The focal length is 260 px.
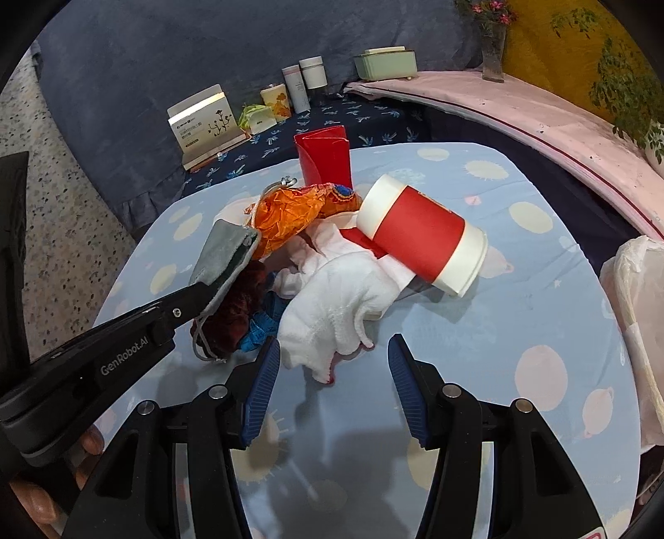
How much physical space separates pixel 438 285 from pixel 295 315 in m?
0.088

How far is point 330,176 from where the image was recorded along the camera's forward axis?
232mm

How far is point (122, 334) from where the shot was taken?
77mm

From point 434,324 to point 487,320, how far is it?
0.135 ft

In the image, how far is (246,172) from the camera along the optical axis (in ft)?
1.716

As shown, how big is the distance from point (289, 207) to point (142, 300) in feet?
0.844

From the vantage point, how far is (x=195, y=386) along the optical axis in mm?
179

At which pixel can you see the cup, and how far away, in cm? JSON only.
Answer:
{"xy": [419, 236], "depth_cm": 14.8}

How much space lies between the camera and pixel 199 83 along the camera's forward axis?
1.901 ft

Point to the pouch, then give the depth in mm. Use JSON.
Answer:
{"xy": [226, 259], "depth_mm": 155}

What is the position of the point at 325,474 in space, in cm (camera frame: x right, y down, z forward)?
(-0.5, 11.8, 12.3)

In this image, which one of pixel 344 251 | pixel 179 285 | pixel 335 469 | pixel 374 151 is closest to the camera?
pixel 335 469

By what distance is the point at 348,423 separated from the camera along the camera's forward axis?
0.142 metres

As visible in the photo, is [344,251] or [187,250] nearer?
[344,251]

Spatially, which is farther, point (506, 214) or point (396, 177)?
point (396, 177)

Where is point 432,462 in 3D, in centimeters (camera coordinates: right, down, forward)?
(5.7, 10.6, 11.4)

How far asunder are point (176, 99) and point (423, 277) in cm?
92.9

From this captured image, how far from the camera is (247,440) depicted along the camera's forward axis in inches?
2.52

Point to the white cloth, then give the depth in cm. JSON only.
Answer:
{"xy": [332, 311], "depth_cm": 13.8}

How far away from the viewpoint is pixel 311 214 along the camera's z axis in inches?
6.49
